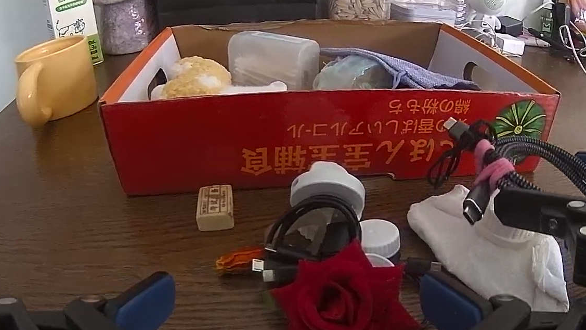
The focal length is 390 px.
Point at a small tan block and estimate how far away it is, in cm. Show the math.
Position in the image: (215, 201)
Endpoints: (196, 208), (233, 207)
Size in pixels = √((233 − 196)² + (208 − 207)²) = 37 px
Physical size ≈ 2.2 cm
Depth = focal length × physical size ÷ size in pixels = 390 × 2.2 ÷ 37 = 23.2 cm
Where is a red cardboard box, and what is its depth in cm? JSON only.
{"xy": [252, 140], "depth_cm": 23.7}
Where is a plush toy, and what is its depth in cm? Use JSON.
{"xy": [195, 75], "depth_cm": 28.5}
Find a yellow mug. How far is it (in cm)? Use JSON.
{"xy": [56, 77], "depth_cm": 34.7}
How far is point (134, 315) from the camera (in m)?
0.102
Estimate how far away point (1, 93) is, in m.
0.667
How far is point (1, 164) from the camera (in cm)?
30.0
